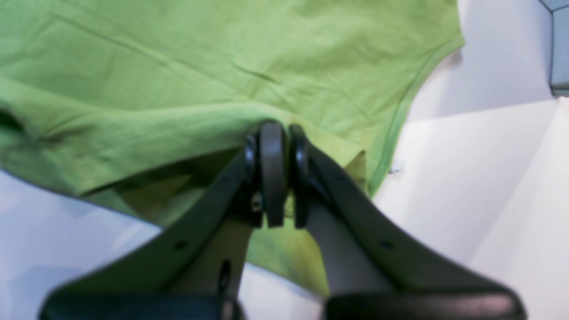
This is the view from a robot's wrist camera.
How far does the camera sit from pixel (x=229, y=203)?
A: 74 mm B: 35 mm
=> A
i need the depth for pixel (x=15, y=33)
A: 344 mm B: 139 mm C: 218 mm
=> B
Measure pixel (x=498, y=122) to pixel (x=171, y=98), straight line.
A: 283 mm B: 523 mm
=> A
